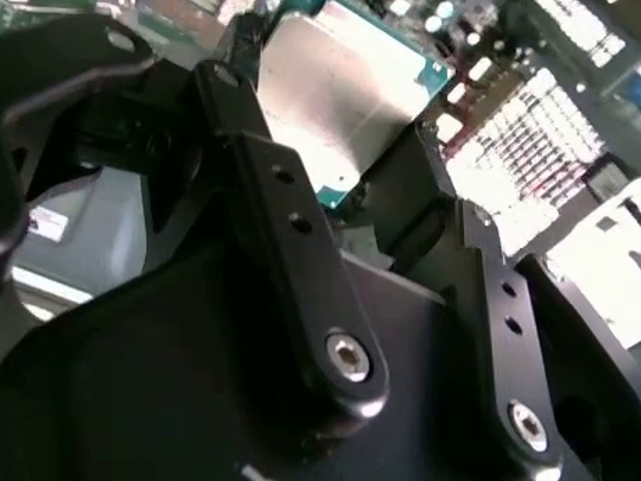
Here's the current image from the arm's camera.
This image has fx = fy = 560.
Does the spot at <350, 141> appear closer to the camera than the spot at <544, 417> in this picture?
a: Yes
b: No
b: No
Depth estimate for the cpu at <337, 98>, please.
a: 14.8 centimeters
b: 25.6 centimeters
a: 14.8 centimeters
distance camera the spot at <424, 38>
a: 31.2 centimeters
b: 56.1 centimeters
a: 31.2 centimeters
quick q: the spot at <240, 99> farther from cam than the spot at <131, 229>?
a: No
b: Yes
a: No
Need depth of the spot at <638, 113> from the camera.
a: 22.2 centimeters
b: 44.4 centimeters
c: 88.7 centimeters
a: 22.2 centimeters
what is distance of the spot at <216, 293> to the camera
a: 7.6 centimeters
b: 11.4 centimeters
a: 7.6 centimeters
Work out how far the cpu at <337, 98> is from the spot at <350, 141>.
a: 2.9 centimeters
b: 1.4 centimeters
b: 1.4 centimeters
